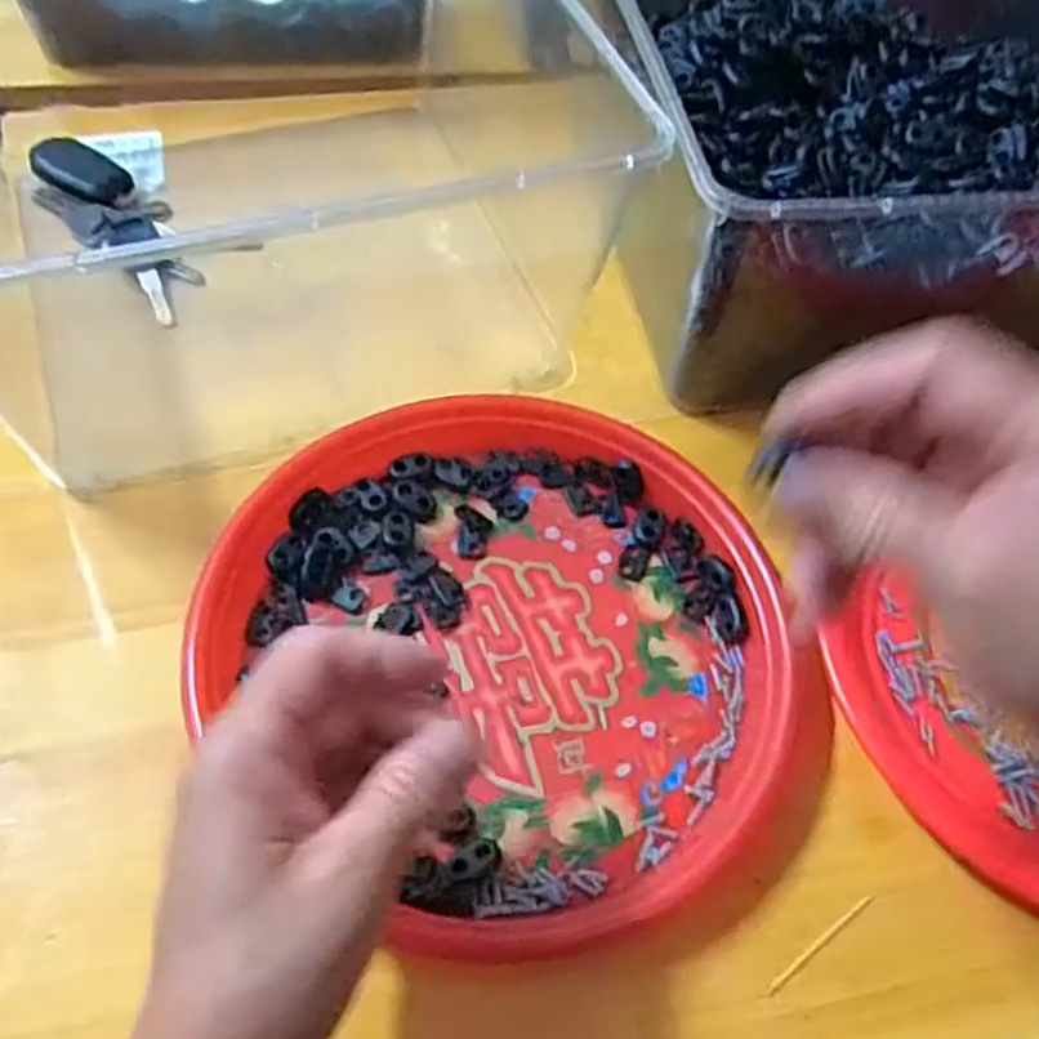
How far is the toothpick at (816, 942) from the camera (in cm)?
35.0
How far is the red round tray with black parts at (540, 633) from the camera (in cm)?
39.3
